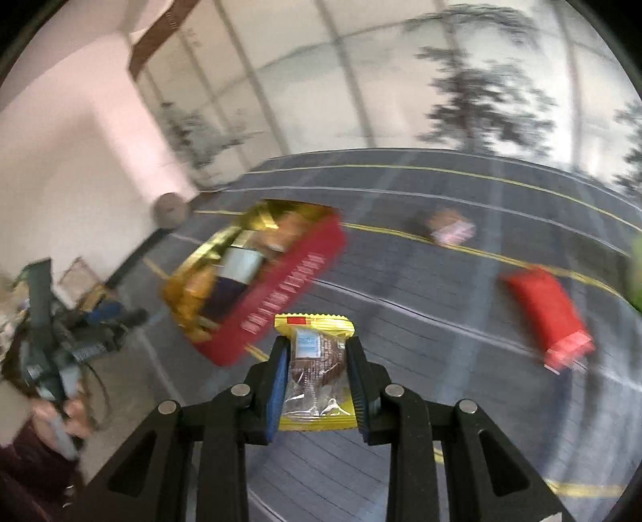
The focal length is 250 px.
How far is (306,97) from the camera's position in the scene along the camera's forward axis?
0.984 meters

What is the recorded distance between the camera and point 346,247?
0.324 metres

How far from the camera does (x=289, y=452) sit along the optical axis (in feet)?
0.532

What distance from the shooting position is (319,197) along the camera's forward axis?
456 millimetres

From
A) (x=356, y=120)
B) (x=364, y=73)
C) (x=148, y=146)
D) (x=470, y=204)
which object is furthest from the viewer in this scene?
(x=148, y=146)

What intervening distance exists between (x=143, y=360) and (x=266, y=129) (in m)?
1.382

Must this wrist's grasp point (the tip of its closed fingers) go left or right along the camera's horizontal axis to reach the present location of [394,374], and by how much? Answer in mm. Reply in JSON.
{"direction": "right", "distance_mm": 64}

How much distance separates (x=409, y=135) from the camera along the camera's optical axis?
0.893m

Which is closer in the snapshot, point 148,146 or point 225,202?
point 225,202

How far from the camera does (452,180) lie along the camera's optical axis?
0.364 meters

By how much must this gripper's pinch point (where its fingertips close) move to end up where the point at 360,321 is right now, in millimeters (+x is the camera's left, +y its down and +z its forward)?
(-42, 6, 108)

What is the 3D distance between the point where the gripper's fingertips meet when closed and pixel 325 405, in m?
0.038

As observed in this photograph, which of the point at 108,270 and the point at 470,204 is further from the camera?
the point at 108,270

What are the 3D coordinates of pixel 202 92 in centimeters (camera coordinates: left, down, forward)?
(78.7, -127.7, 121.8)

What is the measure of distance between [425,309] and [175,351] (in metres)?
0.314

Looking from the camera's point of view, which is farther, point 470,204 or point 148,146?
point 148,146

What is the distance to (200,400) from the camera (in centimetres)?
22.3

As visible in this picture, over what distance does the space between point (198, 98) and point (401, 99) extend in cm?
139.9

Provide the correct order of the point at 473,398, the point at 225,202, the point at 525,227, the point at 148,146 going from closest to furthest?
the point at 473,398 → the point at 525,227 → the point at 225,202 → the point at 148,146

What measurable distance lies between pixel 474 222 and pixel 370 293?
18.2 cm

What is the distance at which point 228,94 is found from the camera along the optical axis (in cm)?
116.5

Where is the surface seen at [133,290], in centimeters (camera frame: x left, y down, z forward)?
(44.4, 3.1, 47.7)

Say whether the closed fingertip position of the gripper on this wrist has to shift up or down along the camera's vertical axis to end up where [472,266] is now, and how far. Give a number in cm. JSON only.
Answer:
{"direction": "up", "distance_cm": 4.9}

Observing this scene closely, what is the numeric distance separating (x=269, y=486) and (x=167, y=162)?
136.17 inches

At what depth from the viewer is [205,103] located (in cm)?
129.3

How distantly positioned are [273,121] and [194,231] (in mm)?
969

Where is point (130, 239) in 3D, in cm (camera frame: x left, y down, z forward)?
(234.8, -47.6, 244.9)
